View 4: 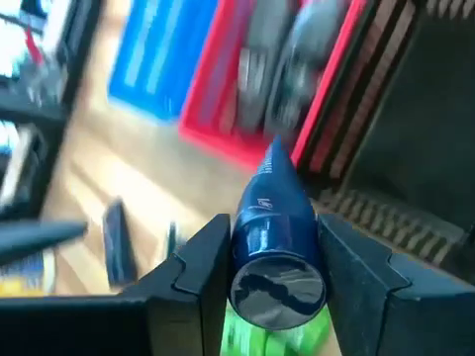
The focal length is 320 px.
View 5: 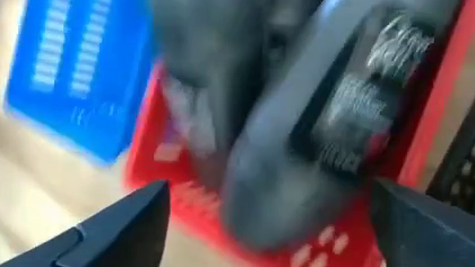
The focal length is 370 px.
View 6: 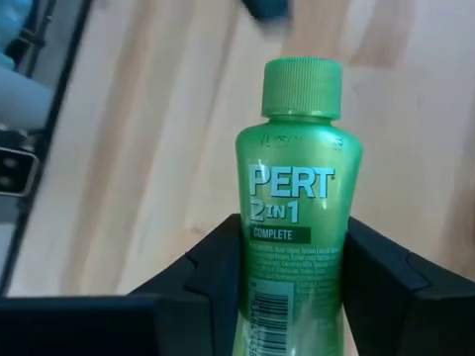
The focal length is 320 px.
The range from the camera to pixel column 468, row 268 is 6.4 inches.
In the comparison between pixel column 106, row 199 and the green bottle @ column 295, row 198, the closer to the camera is the green bottle @ column 295, row 198.
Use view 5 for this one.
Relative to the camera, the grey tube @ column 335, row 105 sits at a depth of 4.2 inches.
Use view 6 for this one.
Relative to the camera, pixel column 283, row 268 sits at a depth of 3.1 inches.
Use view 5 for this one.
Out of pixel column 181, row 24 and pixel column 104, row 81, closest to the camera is pixel column 181, row 24.
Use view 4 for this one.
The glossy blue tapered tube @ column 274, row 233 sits 3.5 inches from the camera.
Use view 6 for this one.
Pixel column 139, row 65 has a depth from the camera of 12.1 inches.
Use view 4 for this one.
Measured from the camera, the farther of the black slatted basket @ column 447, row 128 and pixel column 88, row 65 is pixel column 88, row 65.
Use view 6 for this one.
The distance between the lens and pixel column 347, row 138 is 3.1 inches.
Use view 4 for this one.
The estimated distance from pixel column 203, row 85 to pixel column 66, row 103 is 13.5 inches.
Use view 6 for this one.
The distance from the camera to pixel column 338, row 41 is 8.6 inches.
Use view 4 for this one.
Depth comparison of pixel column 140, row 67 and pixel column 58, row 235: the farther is pixel column 140, row 67.
